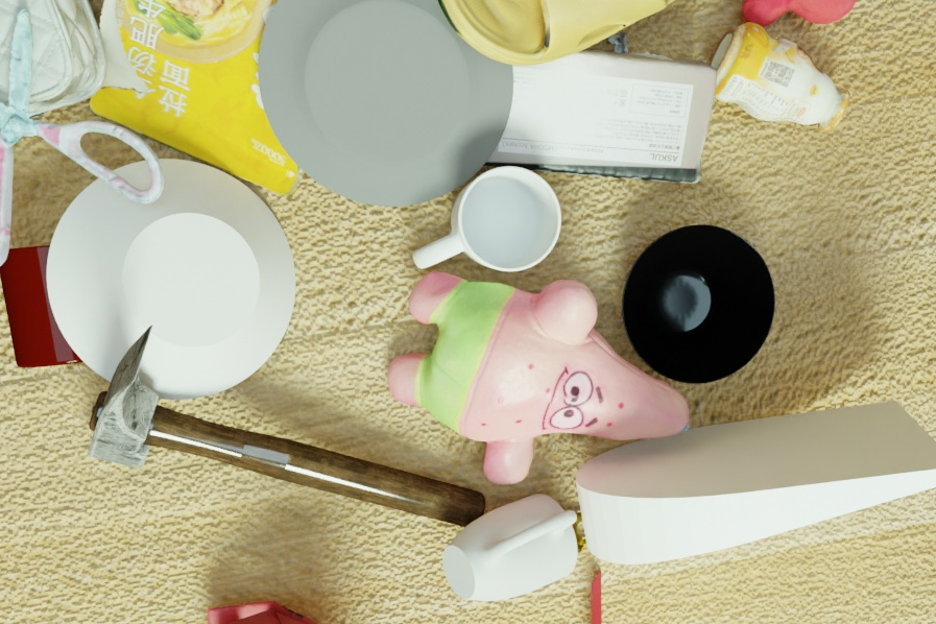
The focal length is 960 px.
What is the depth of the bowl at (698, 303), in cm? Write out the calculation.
Endpoints: (698, 225), (698, 383)
True size ≈ 12.8 cm
Apparent size = 383 − 225 = 158 px
Distance = focal length × true size / apparent size = 960 × 12.8 / 158 = 77.8 cm
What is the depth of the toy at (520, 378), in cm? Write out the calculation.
Endpoints: (390, 393), (679, 393)
True size ≈ 22.2 cm
Apparent size = 679 − 390 = 289 px
Distance = focal length × true size / apparent size = 960 × 22.2 / 289 = 73.7 cm
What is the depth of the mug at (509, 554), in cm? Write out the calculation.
Endpoints: (443, 570), (577, 518)
True size ≈ 11.1 cm
Apparent size = √((577 − 443)² + (570 − 518)²) = 144 px
Distance = focal length × true size / apparent size = 960 × 11.1 / 144 = 74.0 cm
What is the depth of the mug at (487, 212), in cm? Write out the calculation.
Endpoints: (414, 251), (551, 251)
True size ≈ 10.3 cm
Apparent size = 551 − 414 = 137 px
Distance = focal length × true size / apparent size = 960 × 10.3 / 137 = 72.2 cm
